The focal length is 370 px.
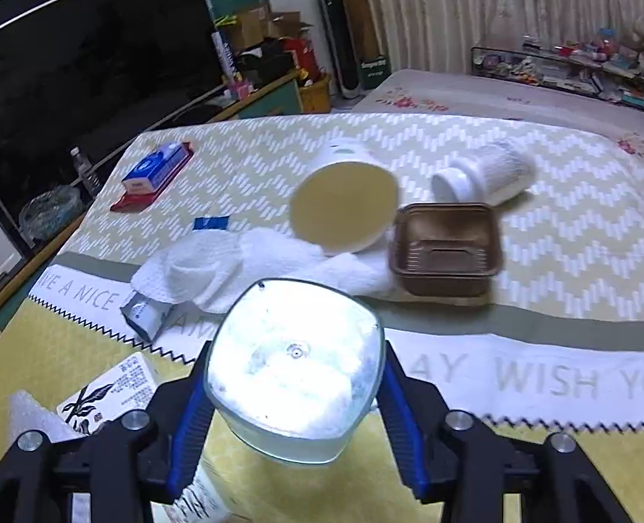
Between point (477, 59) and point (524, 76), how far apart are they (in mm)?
359

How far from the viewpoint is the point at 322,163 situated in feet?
0.739

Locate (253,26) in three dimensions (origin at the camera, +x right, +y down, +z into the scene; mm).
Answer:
(-366, -1340, 1755)

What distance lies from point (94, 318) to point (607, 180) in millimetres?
456

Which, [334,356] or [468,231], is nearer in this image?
[334,356]

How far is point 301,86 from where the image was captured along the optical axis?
2094 millimetres

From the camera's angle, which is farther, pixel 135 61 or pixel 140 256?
pixel 135 61

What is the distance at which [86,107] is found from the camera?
1.298 metres

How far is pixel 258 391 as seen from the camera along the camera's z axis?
0.097m

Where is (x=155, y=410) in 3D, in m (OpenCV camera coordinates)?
(-0.042, 0.038, 0.081)

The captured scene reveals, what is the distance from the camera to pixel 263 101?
6.070 ft

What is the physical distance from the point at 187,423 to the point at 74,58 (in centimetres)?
176.7

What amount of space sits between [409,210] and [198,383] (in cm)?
18.3

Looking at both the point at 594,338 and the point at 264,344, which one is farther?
the point at 594,338

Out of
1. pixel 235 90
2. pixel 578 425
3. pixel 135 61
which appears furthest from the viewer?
pixel 235 90

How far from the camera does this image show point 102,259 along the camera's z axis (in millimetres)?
327

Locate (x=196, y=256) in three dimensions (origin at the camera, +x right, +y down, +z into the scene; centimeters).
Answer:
(-8.4, -0.3, 23.7)

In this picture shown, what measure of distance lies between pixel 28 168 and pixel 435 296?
1610mm

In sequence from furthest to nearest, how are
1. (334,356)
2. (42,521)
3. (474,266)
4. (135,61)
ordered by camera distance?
1. (135,61)
2. (474,266)
3. (334,356)
4. (42,521)

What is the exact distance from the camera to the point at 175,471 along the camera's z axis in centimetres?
6.3

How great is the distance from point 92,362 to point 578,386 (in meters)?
0.323

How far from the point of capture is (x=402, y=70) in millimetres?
2291

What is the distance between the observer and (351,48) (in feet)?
6.967
